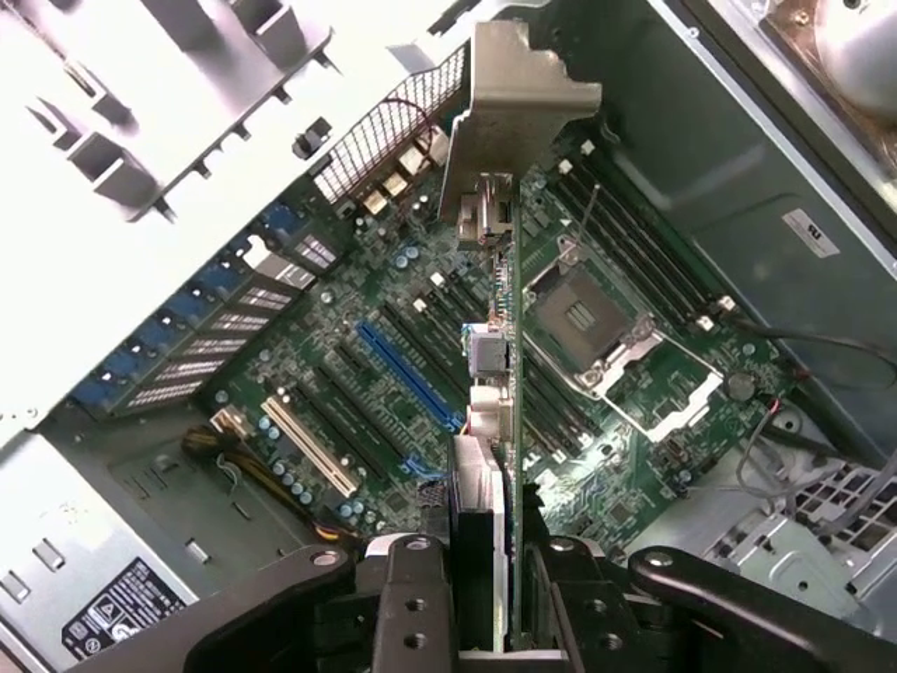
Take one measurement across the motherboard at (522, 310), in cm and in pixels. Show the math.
Real span: about 31.6 cm
Edge pixels: (307, 507), (642, 202)
Span in the image = sqrt((642 - 307)^2 + (507 - 202)^2) = 453 px
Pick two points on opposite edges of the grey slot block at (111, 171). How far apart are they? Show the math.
Real span: about 3.1 cm
Edge pixels: (93, 190), (127, 156)
Span in the image = sqrt((127 - 93)^2 + (190 - 156)^2) = 48 px
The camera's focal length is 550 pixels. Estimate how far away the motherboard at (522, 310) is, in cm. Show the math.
Depth = focal length * real span / span in the image = 550 * 31.6 / 453 = 38.4 cm
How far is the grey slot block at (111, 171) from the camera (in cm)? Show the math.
Depth = focal length * real span / span in the image = 550 * 3.1 / 48 = 35.5 cm
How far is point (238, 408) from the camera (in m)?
0.381
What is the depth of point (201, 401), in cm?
38.1
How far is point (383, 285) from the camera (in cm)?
38.4
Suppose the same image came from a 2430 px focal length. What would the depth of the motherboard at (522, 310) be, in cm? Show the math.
Depth = focal length * real span / span in the image = 2430 * 31.6 / 453 = 169.5 cm
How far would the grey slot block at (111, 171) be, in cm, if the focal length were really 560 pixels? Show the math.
Depth = focal length * real span / span in the image = 560 * 3.1 / 48 = 36.2 cm
